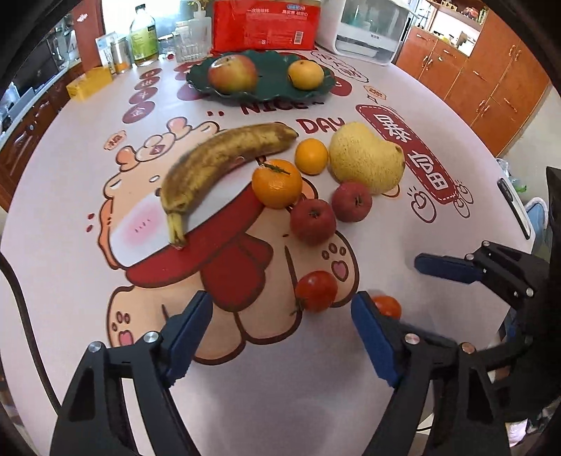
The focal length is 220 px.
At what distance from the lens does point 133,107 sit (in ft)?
0.784

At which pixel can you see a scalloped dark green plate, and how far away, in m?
(270, 89), 0.264 m

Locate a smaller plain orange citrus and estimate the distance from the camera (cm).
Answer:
(311, 156), 18.0 cm

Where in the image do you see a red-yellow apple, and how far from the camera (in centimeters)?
(232, 74), 20.5 centimeters

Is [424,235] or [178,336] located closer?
[178,336]

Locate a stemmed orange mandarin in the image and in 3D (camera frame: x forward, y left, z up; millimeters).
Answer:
(277, 183), at (153, 1, 39)

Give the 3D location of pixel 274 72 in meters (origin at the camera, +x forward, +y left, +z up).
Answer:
(0.299, 0.009, 0.293)

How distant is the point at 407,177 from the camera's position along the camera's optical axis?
0.734 ft

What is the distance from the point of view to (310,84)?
0.256m

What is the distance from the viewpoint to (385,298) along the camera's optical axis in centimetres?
13.5

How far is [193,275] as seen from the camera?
5.75 inches

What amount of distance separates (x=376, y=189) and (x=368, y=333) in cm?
13.0

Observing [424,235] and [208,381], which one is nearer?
[208,381]

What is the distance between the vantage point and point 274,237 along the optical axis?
167 mm

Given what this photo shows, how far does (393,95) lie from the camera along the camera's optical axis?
35.4 centimetres

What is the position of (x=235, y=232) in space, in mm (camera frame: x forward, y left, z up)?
(165, 34, 4)

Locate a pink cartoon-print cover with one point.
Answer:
(70,147)

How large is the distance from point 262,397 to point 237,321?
5.7 cm

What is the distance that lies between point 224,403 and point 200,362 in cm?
3.4

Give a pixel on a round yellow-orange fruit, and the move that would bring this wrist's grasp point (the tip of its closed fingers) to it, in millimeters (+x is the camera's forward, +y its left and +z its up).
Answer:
[305,74], offset (112, -38, 267)

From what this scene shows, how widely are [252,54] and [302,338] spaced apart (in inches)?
18.65

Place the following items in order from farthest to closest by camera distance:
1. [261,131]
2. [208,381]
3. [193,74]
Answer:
[193,74]
[261,131]
[208,381]

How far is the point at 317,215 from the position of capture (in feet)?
0.488
